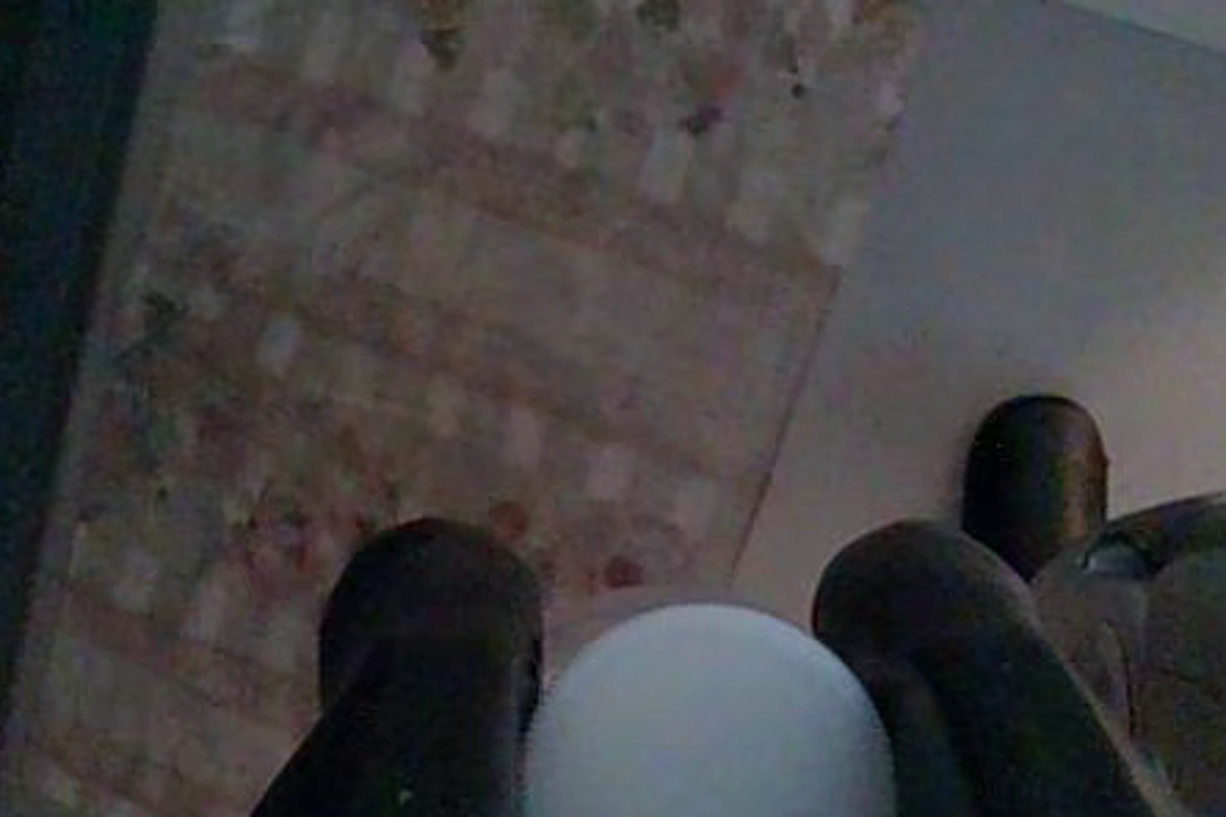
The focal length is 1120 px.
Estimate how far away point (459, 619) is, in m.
0.08
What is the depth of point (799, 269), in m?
0.61
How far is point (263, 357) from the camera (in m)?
0.67
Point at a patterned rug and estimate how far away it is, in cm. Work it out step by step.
Position in the image: (528, 155)
Endpoints: (120, 290), (758, 497)
Span in the image = √((758 − 120)² + (497 − 290)²) = 671 px
Real span ≈ 40.5 cm
Depth = focal length × real span ÷ span in the image = 1120 × 40.5 ÷ 671 = 67.6 cm
